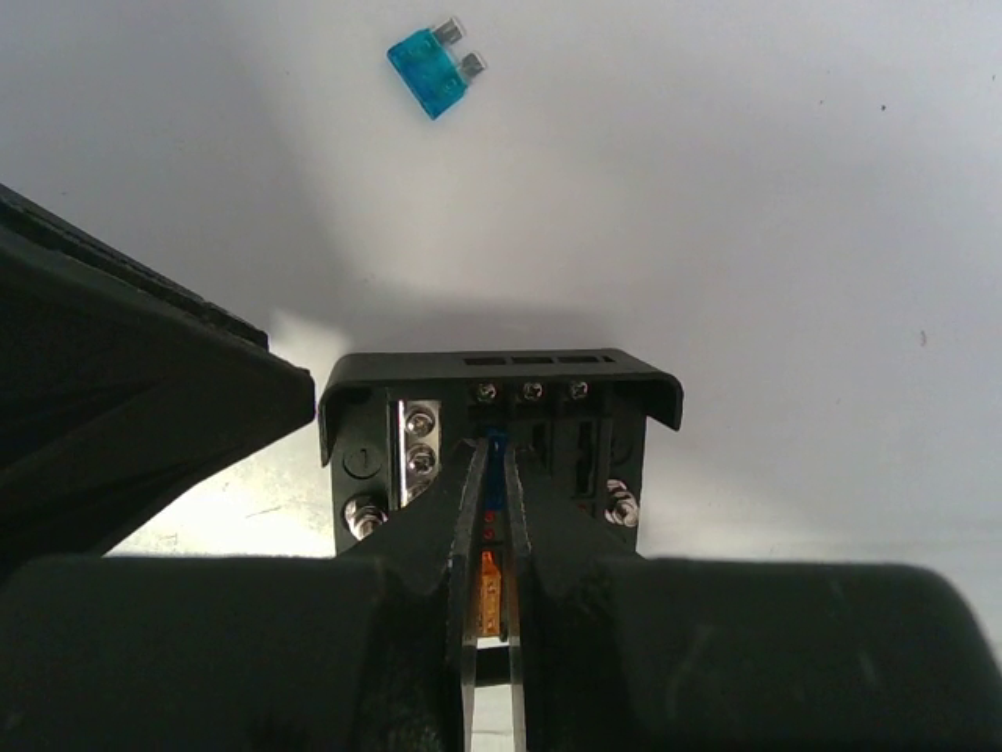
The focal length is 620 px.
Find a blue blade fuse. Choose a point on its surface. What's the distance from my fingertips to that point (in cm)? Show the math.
Where the fingertips would meet: at (481, 454), depth: about 14.9 cm
Blue blade fuse: at (436, 79), depth: about 15.1 cm
Forward = object depth - fingertip depth = 15.1 - 14.9 = 0.2 cm
Right of the fingertips: about -1.2 cm
Down from the fingertips: about -9.2 cm
Straight-line distance = sqrt(forward^2 + right^2 + down^2) = sqrt(0.2^2 + (-1.2)^2 + (-9.2)^2) = 9.3 cm
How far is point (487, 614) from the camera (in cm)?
15.8
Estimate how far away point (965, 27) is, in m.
0.18
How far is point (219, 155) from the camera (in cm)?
14.9
